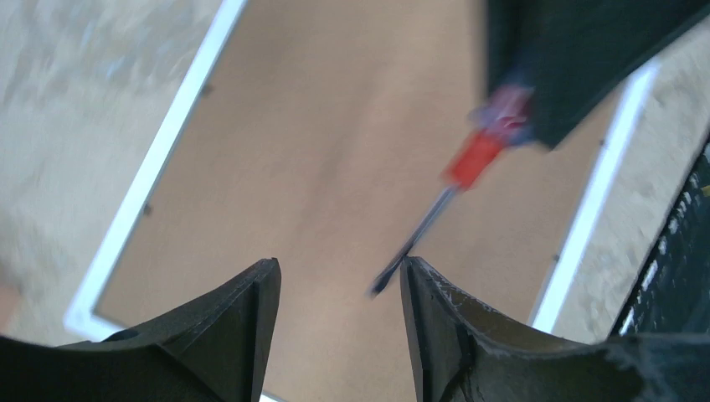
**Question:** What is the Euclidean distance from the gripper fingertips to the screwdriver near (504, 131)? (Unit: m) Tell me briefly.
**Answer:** The screwdriver near (504, 131) lies roughly 0.080 m from the fingertips.

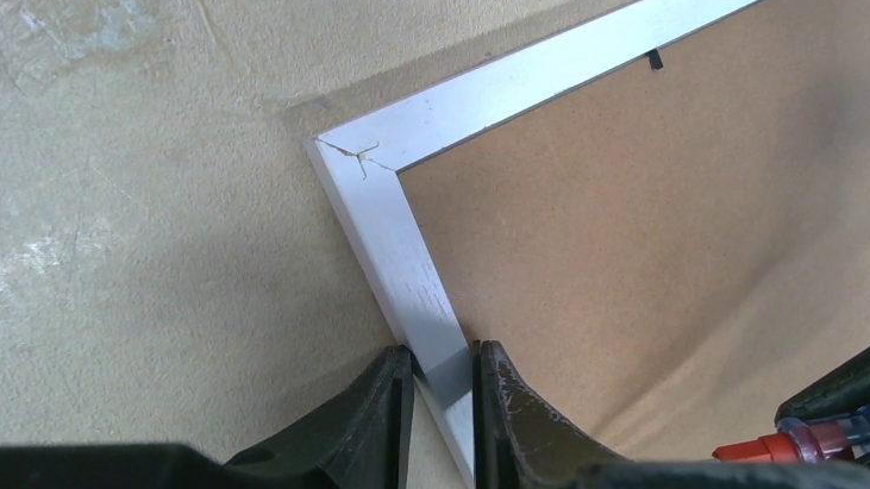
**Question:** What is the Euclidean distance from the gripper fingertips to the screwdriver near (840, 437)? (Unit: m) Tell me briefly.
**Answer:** The screwdriver near (840, 437) lies roughly 0.124 m from the fingertips.

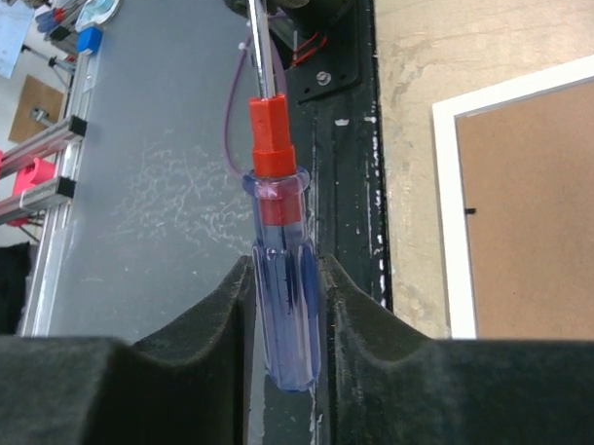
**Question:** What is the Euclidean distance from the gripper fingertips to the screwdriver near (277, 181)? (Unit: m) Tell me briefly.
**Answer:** The screwdriver near (277, 181) lies roughly 0.038 m from the fingertips.

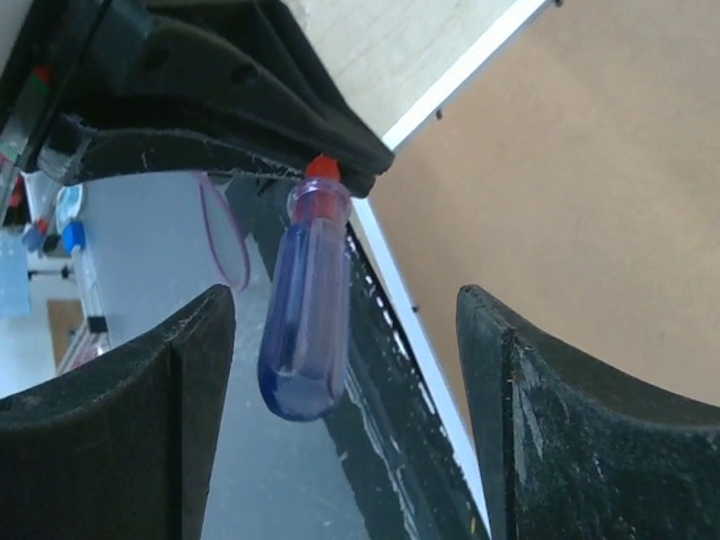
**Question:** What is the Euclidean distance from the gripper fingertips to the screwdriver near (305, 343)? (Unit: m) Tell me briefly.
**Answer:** The screwdriver near (305, 343) lies roughly 0.025 m from the fingertips.

